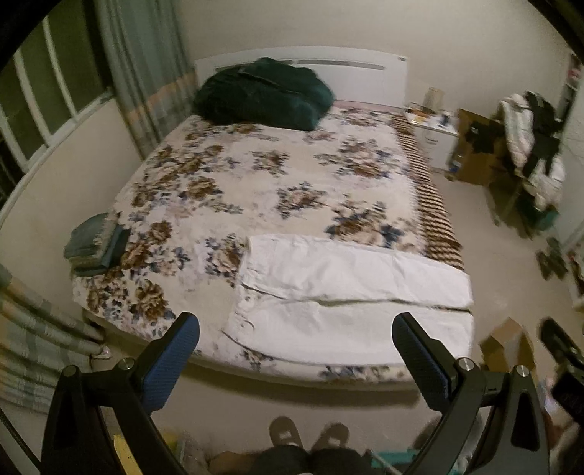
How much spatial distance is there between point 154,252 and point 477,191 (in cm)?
243.3

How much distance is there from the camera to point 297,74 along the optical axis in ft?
4.376

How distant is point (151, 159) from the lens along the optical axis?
123.2 centimetres

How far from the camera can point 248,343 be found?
0.643m

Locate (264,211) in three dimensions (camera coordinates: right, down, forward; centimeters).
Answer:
(-10.6, -10.2, 92.1)

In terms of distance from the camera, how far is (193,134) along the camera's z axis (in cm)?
135.8

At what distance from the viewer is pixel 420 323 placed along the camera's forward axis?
2.016 ft

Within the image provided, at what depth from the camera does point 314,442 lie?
2.441ft

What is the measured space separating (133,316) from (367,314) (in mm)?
836

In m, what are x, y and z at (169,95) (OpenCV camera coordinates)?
(-0.986, -1.149, 1.446)

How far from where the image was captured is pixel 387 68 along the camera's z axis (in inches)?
53.92

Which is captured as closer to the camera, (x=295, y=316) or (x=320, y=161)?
(x=295, y=316)

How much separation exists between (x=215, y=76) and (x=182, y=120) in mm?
499

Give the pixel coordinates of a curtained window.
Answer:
[55, 99]

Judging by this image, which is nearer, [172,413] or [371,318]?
[371,318]

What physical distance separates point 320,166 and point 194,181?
2.035ft

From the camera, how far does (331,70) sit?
4.795 ft

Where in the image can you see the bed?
[254, 176]
